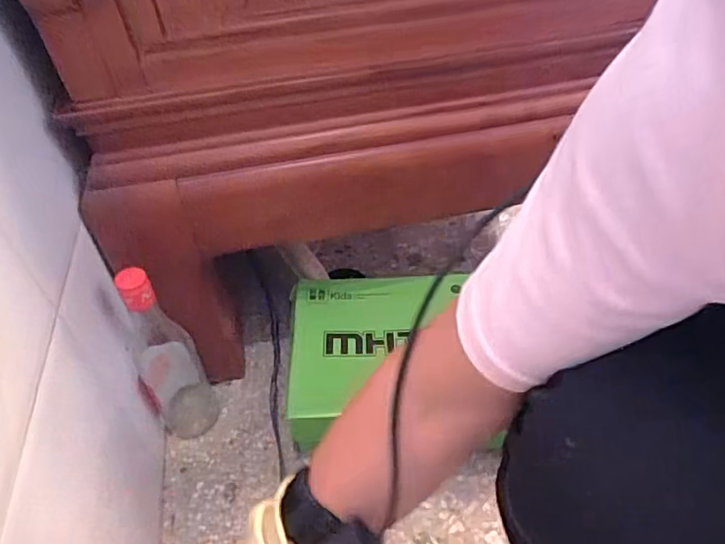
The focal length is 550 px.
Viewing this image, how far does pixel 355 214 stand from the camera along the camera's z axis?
1.932ft

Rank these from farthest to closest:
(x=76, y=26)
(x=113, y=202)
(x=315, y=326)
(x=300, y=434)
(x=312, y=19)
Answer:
(x=315, y=326)
(x=300, y=434)
(x=113, y=202)
(x=312, y=19)
(x=76, y=26)

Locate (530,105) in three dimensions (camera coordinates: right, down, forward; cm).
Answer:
(17.3, -17.2, 56.2)

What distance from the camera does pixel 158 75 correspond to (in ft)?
1.541

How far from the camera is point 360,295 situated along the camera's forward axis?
719 mm

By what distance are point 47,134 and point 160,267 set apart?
0.573 ft

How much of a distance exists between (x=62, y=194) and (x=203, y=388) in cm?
33.1

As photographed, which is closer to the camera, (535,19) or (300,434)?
(535,19)

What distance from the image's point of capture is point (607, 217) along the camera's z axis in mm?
191

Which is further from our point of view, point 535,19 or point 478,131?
point 478,131

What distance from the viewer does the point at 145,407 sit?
2.060 feet

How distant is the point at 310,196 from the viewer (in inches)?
22.33

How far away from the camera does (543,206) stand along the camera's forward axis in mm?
225

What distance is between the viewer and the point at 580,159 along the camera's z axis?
0.200 meters

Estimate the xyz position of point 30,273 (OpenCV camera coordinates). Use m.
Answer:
(-0.256, 0.002, 0.421)

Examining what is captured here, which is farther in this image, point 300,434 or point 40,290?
point 300,434

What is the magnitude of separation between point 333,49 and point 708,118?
38.8cm

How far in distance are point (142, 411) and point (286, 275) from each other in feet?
0.925

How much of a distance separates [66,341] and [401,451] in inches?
12.09

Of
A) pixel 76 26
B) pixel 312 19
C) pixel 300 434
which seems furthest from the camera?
pixel 300 434

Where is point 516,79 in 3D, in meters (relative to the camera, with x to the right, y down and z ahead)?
(0.154, -0.192, 0.545)

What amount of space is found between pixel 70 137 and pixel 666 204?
482mm

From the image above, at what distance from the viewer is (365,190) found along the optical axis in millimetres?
575
